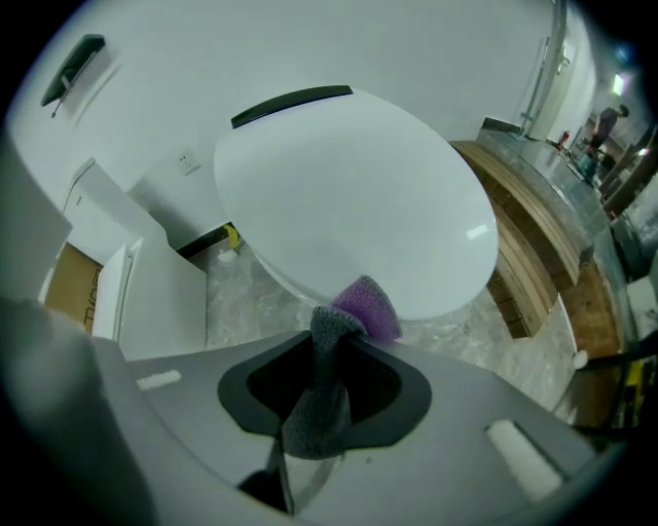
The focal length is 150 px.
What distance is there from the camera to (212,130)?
0.381 m

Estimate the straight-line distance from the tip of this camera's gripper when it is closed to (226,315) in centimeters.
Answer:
68.5

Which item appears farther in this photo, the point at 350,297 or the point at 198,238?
the point at 198,238

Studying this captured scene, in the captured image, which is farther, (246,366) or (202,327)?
(202,327)

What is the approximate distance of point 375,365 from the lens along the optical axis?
0.064 metres

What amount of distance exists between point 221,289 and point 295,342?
2.509ft

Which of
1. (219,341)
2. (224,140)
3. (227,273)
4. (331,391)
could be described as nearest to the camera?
(331,391)

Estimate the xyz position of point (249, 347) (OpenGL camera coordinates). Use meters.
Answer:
(-0.041, -0.048, -0.069)

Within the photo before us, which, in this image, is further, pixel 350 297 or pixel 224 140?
pixel 224 140

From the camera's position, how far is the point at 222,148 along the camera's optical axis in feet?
0.748

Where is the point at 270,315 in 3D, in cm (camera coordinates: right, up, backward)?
(-22.8, -23.5, -56.5)

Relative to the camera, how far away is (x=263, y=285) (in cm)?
63.4

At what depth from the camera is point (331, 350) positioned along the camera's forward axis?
0.304 feet

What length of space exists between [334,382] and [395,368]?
61 mm

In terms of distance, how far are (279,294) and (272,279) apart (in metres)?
0.075

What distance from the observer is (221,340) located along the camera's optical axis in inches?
20.99

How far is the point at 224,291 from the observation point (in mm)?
645

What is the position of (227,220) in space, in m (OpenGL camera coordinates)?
(-0.535, 0.190, -0.725)

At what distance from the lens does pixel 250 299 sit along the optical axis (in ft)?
1.999

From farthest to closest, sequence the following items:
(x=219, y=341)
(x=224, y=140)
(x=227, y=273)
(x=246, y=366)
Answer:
1. (x=227, y=273)
2. (x=219, y=341)
3. (x=224, y=140)
4. (x=246, y=366)

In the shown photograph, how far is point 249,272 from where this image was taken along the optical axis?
67.5 cm

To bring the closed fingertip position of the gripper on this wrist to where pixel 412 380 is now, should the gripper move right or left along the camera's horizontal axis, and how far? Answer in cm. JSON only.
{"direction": "right", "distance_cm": 3.9}

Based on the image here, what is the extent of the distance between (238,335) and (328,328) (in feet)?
2.108

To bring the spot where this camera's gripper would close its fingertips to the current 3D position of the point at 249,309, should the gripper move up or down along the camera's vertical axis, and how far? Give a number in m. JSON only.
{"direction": "down", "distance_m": 0.171}

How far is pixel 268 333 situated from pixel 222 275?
0.396 metres

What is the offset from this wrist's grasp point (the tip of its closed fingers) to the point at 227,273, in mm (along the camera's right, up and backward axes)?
(-497, -35, -583)

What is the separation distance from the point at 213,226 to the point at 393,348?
3.092 ft
